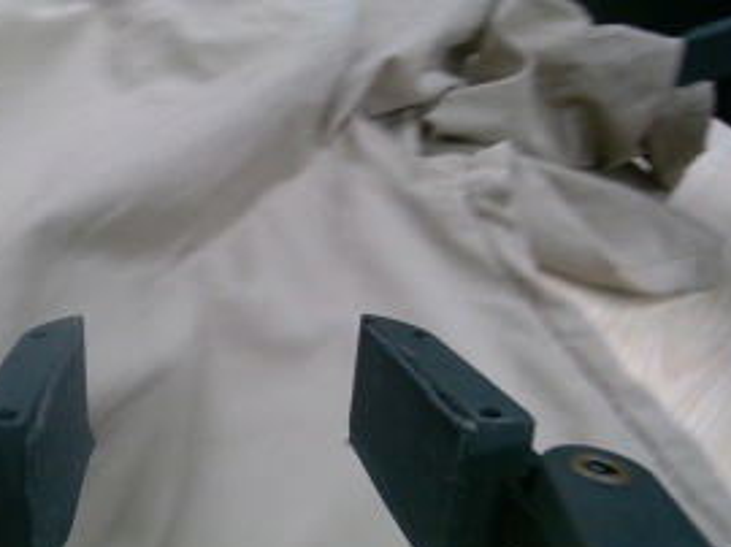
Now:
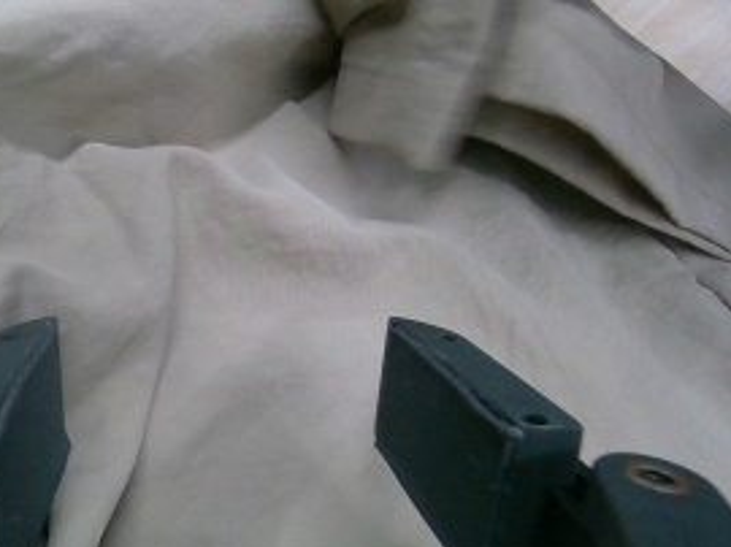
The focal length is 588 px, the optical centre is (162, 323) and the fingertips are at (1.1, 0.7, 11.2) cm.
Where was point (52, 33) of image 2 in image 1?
[106, 204]
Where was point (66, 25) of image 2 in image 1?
[117, 197]
